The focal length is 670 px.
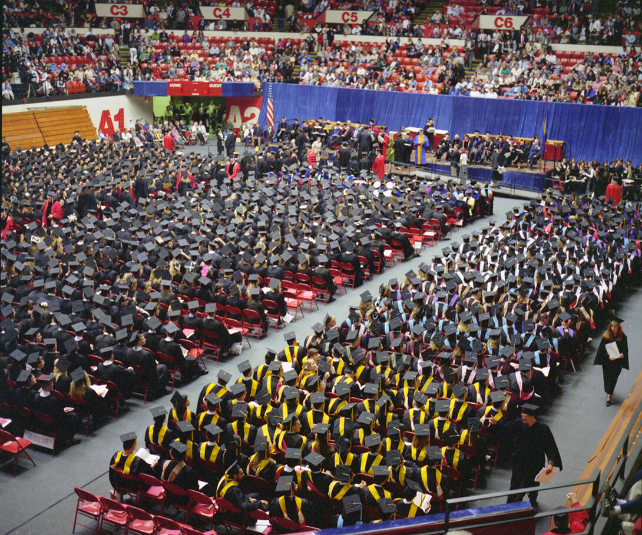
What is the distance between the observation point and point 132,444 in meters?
6.81

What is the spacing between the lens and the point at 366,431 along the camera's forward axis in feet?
23.7

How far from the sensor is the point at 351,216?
1571 cm

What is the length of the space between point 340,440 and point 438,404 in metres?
1.22

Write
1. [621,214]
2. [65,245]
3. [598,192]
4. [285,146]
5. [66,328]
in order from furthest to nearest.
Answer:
[285,146], [598,192], [621,214], [65,245], [66,328]

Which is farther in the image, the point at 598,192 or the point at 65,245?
the point at 598,192

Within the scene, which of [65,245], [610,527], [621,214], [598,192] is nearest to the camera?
[610,527]

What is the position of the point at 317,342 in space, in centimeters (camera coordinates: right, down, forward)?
(-4, 103, 930)

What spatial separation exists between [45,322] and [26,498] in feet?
10.4

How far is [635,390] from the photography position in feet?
30.3

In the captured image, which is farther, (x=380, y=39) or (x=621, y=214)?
(x=380, y=39)

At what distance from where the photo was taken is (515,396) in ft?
27.3

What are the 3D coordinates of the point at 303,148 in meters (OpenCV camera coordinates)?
(-0.65, -4.45, 25.08)

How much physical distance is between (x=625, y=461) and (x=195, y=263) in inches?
339

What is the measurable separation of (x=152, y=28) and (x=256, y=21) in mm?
5001

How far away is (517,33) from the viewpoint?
2783 cm

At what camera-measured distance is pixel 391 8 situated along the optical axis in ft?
104

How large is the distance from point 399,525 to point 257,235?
9.74 meters

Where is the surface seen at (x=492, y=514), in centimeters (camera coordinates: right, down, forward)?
(133, 193, 525)

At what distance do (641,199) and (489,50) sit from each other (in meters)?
10.6

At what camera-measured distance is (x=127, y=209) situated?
15945 mm

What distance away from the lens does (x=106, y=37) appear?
30.1 metres
